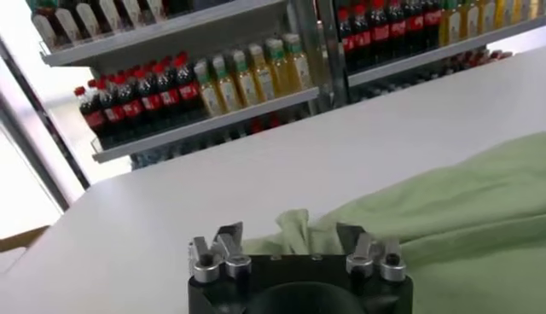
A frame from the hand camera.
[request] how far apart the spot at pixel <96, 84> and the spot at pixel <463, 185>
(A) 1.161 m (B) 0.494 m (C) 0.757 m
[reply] (A) 1.161 m
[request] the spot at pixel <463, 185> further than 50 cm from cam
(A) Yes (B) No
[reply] (B) No
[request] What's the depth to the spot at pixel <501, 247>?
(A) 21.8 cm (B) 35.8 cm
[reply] (A) 21.8 cm
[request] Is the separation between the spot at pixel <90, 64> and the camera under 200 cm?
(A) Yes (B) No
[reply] (A) Yes
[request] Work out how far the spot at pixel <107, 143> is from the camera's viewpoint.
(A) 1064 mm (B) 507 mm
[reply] (A) 1064 mm
